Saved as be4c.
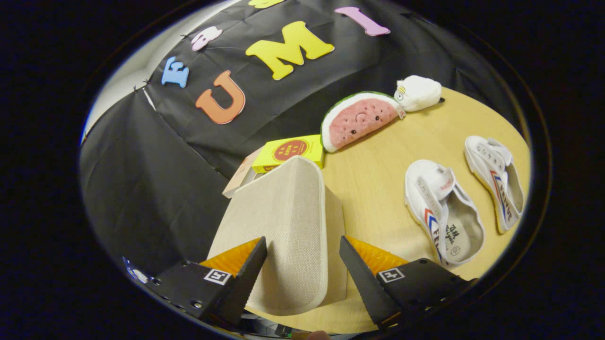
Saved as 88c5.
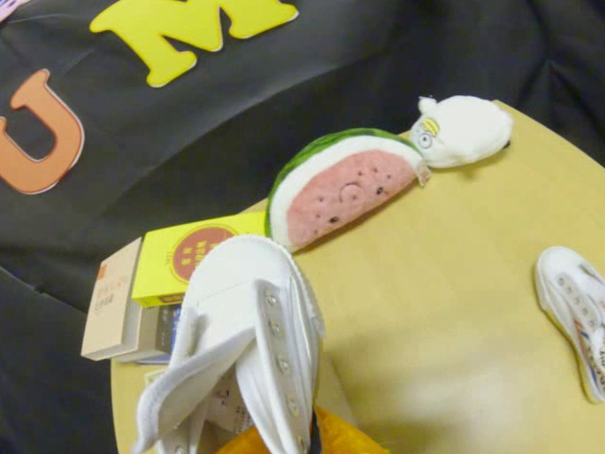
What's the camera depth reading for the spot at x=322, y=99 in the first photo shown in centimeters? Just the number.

63.9

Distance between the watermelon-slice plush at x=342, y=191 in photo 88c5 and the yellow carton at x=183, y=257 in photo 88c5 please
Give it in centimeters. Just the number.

30.2

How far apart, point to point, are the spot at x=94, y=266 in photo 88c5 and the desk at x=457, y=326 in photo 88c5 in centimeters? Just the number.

91.5

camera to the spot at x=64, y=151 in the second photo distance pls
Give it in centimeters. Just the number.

54.5

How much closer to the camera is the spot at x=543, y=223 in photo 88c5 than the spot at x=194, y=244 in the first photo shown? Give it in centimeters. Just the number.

26.2

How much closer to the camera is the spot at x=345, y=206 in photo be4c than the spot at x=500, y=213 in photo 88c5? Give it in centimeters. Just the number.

8.5

